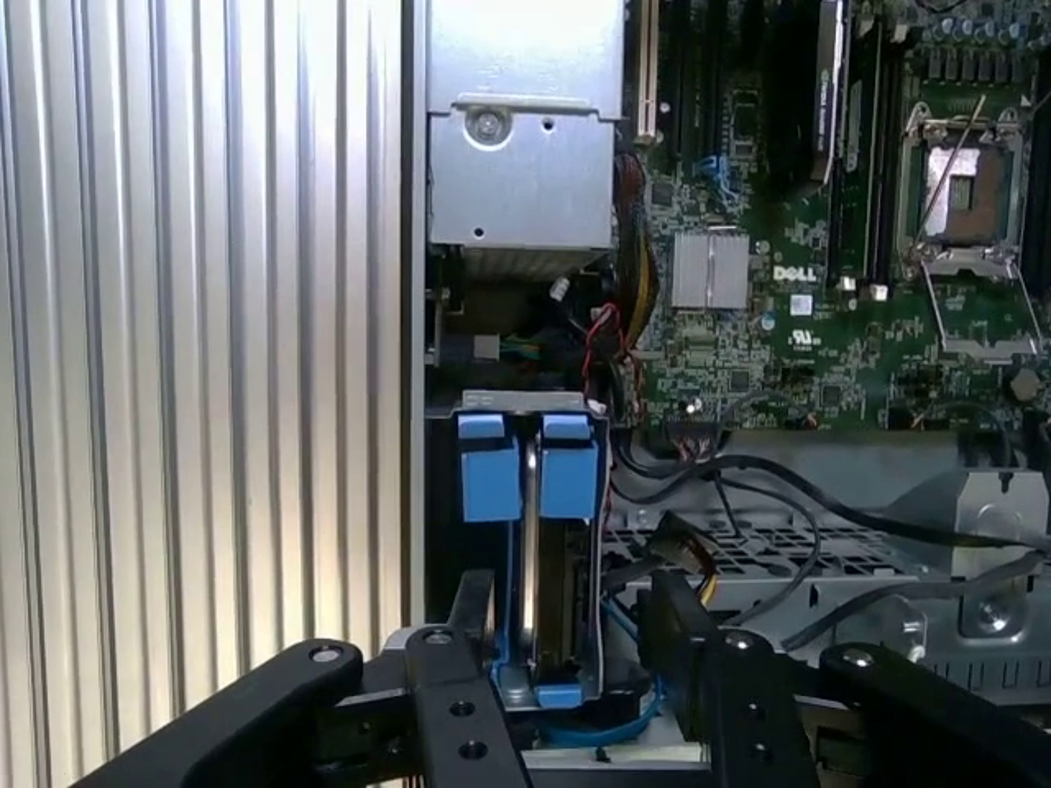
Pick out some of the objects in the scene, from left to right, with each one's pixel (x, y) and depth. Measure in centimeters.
1. corrugated metal panel: [204, 389]; 38.1 cm
2. silver metal power supply: [524, 99]; 21.6 cm
3. blue cable: [562, 737]; 24.7 cm
4. black cable: [616, 399]; 31.6 cm
5. black cable: [623, 448]; 38.6 cm
6. blue cable: [715, 168]; 36.2 cm
7. black cable: [725, 421]; 38.0 cm
8. black cable: [808, 565]; 31.9 cm
9. green motherboard: [838, 320]; 38.9 cm
10. black cable: [992, 580]; 29.6 cm

